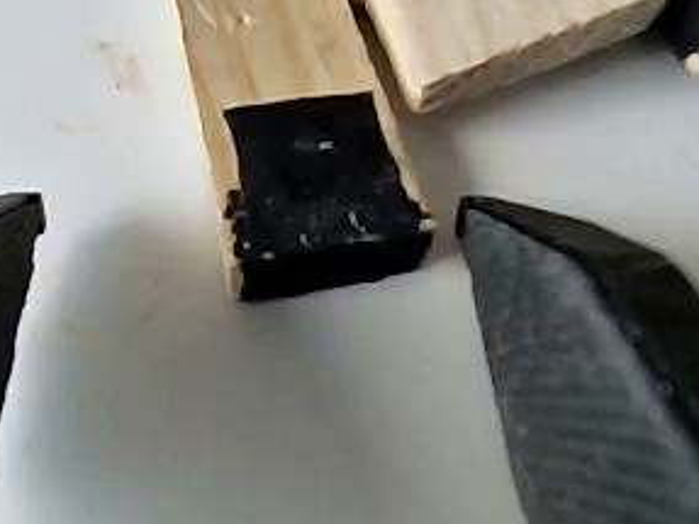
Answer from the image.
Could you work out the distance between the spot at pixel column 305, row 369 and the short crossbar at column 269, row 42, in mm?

Approx. 49 mm

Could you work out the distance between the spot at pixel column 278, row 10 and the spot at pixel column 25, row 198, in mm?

Approx. 49 mm

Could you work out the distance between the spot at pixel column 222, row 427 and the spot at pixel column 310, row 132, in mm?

Approx. 41 mm

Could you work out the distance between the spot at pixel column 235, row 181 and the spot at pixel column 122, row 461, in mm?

Approx. 38 mm

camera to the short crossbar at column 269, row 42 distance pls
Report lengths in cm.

Approx. 10.8 cm

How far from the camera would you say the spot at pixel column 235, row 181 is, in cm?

Approx. 9.8 cm

